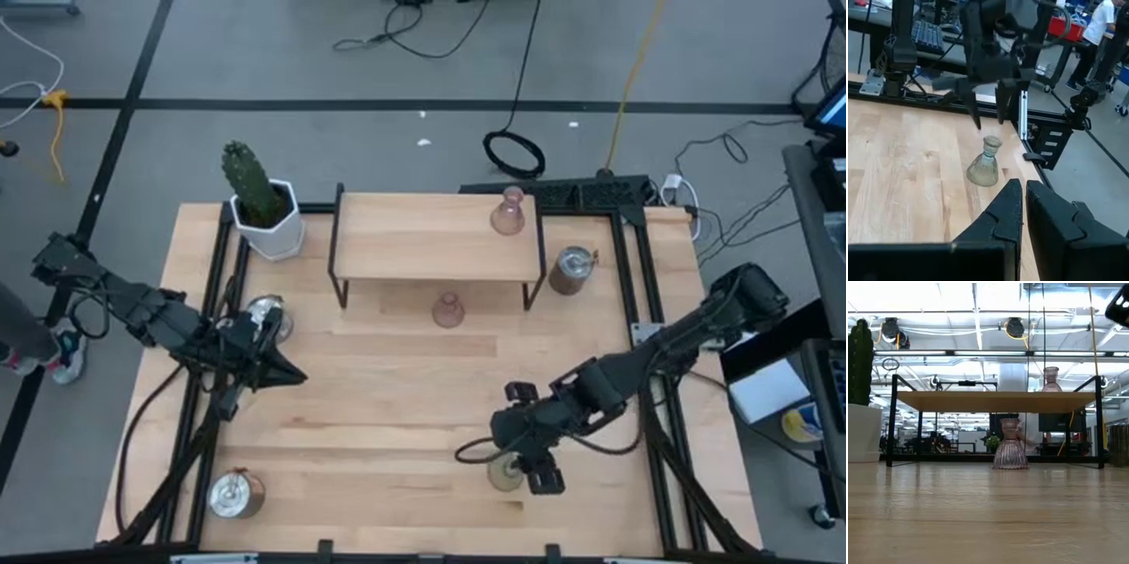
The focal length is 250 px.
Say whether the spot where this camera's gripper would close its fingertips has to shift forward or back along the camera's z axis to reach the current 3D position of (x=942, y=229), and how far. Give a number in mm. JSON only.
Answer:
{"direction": "forward", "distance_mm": 299}

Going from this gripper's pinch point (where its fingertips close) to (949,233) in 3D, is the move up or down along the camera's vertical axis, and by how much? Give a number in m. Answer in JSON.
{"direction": "down", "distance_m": 0.128}

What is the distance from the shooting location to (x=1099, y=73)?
0.775 m

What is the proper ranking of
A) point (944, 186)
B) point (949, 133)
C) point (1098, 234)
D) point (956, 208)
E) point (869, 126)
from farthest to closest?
point (949, 133)
point (869, 126)
point (944, 186)
point (956, 208)
point (1098, 234)

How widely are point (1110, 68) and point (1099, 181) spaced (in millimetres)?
1794

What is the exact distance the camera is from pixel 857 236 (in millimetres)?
362

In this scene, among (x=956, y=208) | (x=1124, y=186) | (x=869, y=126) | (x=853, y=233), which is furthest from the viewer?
(x=1124, y=186)

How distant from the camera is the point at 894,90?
0.718 meters

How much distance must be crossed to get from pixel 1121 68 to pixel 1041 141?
4.716 metres

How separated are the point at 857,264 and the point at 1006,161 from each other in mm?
587

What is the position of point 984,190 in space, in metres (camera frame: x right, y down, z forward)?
(-0.008, 0.100, 0.511)

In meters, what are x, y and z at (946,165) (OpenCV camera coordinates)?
(-0.089, 0.055, 0.547)

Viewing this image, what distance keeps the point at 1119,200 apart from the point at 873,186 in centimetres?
217.2

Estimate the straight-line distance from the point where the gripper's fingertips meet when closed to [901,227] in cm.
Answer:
34.0

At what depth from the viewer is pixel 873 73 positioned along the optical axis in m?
0.795

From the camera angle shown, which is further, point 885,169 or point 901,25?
point 901,25

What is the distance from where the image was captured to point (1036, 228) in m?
0.086

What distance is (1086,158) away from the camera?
2621 millimetres

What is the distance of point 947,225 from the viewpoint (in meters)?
0.417

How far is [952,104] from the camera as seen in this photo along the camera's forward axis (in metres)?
0.766

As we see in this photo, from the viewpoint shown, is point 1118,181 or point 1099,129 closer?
point 1118,181

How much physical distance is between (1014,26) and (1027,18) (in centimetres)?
2.4

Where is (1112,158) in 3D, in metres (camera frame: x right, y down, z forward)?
(1.356, 0.193, 2.708)

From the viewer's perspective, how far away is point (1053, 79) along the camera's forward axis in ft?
13.024

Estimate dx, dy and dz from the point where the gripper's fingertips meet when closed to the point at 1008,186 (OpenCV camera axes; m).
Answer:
(-0.007, -0.002, -0.011)

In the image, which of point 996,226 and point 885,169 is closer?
point 996,226

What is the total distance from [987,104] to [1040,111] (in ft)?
0.641
